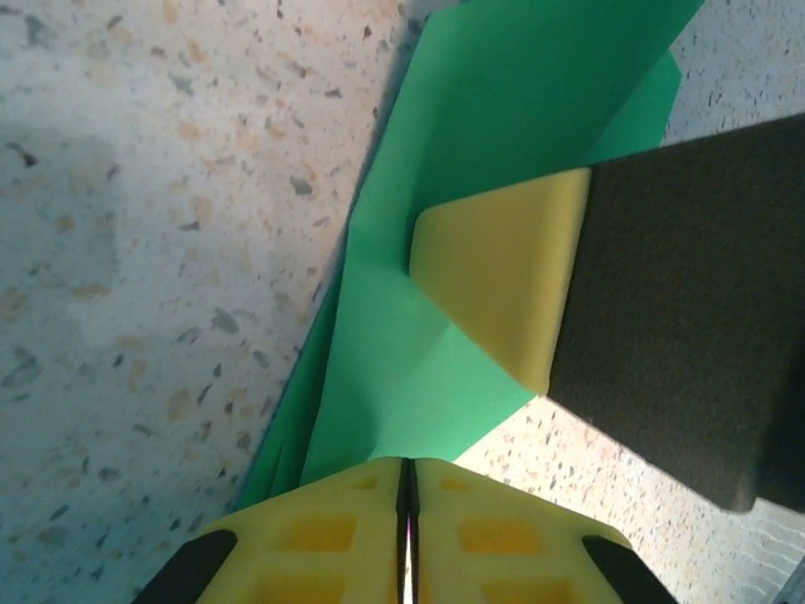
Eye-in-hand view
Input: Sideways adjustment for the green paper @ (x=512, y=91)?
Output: 2.3 cm right
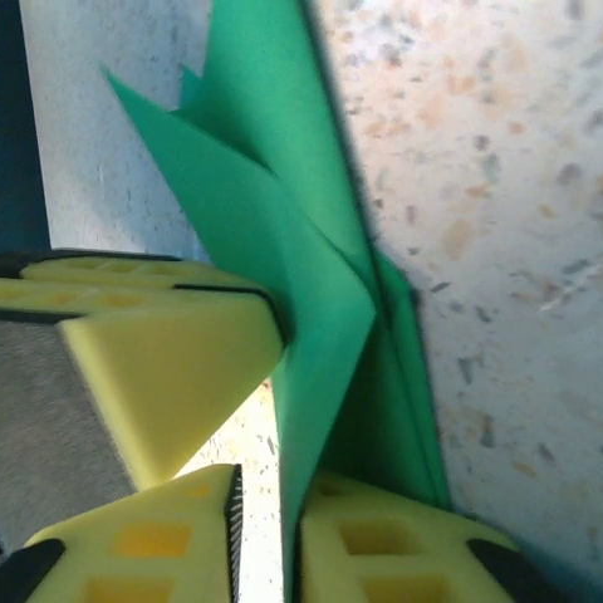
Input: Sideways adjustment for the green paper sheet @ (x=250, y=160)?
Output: 0.3 cm left
